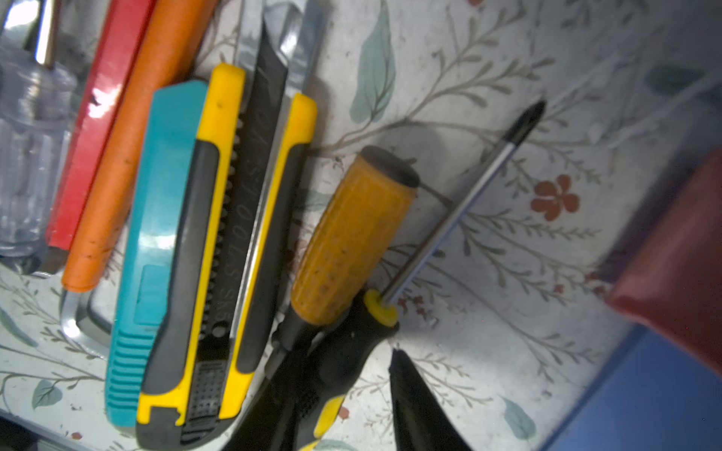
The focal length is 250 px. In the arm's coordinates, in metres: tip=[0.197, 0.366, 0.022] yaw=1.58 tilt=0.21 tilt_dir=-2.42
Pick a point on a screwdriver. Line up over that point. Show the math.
Screwdriver: at (342, 370)
Spot straight below the gripper: (345, 364)
Error right in the image ≈ 0.000 m
Error up in the image ≈ 0.002 m
Image right, in the arm's axes = (cos(yaw), sin(yaw)) = (cos(1.58), sin(1.58)) = (-0.009, 1.000)
Image up, in the arm's axes = (-sin(yaw), cos(yaw)) = (-1.000, -0.009)
Move = error right · image right + error up · image up = 0.000 · (-0.009, 1.000) + 0.002 · (-1.000, -0.009) = (-0.002, 0.000) m
New position = tip + move = (0.197, 0.366) + (-0.002, 0.000) = (0.195, 0.366) m
Distance to move = √((-0.002)² + 0.000²) = 0.002 m
Lined up to begin with (within 0.02 m)? 0.002 < 0.02, so yes
